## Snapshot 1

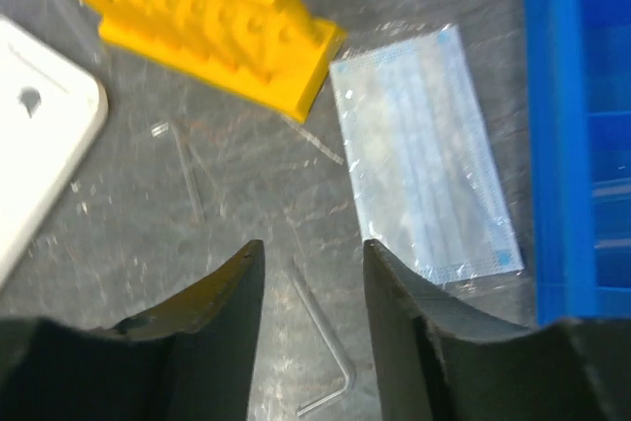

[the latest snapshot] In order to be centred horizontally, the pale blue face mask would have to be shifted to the left.
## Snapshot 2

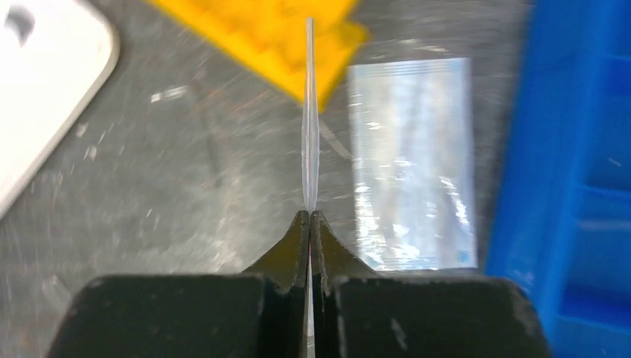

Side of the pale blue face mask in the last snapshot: right.
